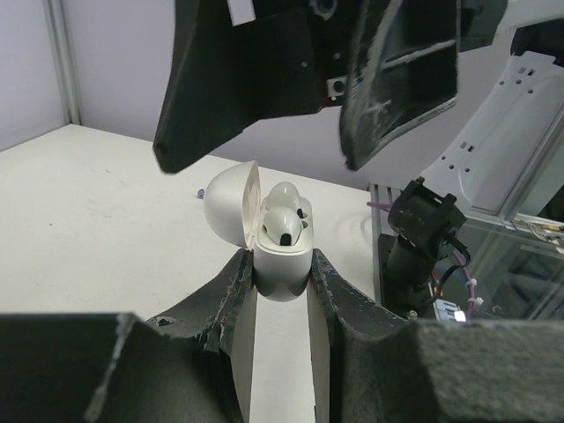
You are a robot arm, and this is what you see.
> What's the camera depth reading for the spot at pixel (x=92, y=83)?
Close to 78.0 centimetres.
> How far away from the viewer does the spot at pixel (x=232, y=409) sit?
Around 8.3 centimetres.
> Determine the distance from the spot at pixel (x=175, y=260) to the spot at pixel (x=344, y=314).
Best guess: 42.6 centimetres.
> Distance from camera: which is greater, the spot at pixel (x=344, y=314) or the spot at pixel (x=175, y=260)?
The spot at pixel (x=175, y=260) sits farther back.
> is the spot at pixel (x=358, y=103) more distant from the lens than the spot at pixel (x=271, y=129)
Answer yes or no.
No.
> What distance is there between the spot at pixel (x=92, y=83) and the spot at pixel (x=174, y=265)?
56.4 centimetres or so.
